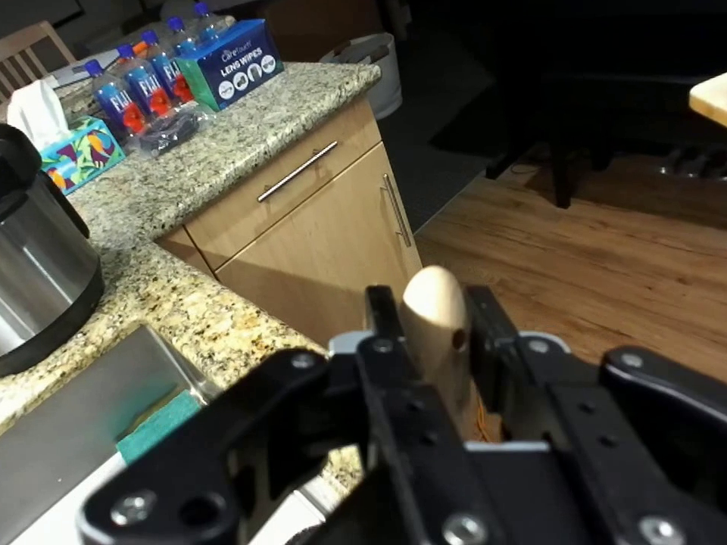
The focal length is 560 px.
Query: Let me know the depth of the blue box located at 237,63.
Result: 114.5 cm.
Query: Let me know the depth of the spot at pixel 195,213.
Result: 93.2 cm.
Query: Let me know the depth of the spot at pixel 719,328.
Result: 138.8 cm.
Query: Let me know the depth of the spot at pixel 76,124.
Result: 109.7 cm.
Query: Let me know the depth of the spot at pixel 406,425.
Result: 9.7 cm.
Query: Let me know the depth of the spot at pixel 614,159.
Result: 195.9 cm.
